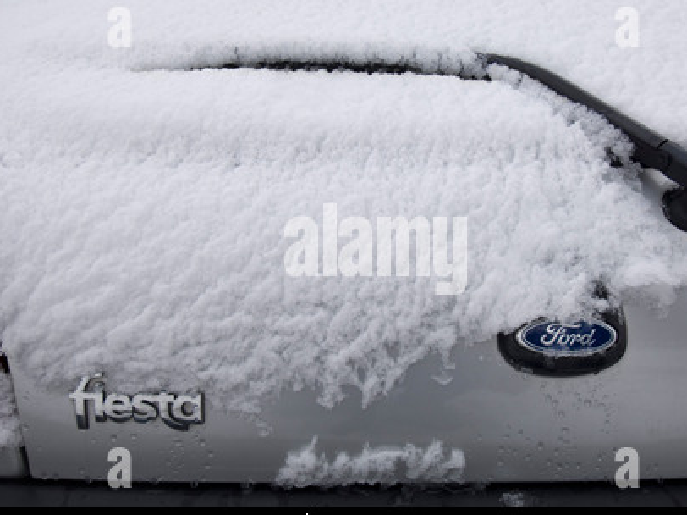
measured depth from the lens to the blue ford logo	101.6 cm.
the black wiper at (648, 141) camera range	104.7 cm.
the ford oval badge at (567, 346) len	11.2 cm.
